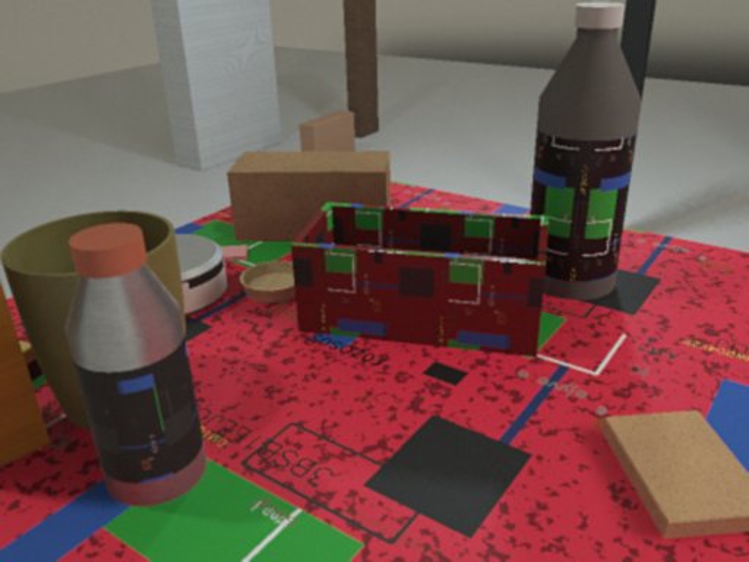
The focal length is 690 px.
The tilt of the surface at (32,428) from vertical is 0°.
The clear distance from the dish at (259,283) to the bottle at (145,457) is 15.4 cm.
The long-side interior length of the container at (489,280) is 15.2 cm.
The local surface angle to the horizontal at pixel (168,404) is 90°.
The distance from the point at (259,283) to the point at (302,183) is 10.4 cm.
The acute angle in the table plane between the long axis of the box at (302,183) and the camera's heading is 85°.
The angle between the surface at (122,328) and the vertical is 25°.
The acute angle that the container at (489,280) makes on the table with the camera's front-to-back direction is 75°.
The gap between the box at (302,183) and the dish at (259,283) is 6.6 cm.
